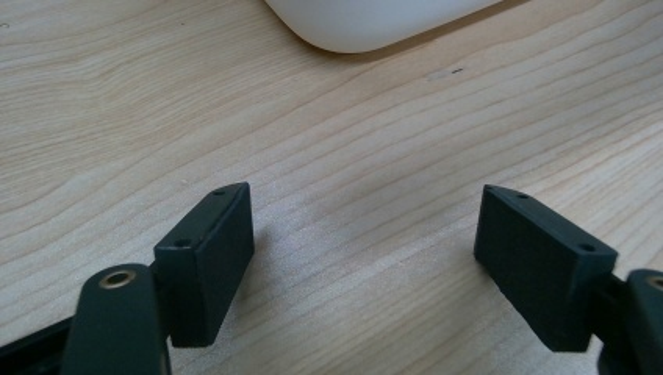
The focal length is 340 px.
[request] What is the distance between the camera and the point at (193, 89)?
A) 13.9 centimetres B) 19.5 centimetres
[reply] A)
[request] Please estimate how far the point at (193, 89) lies from the point at (179, 327).
A) 2.4 centimetres B) 10.2 centimetres C) 4.9 centimetres
[reply] B)
[request] Which is further into the scene, the point at (44, 60) or the point at (179, 327)?
A) the point at (44, 60) B) the point at (179, 327)
[reply] A)
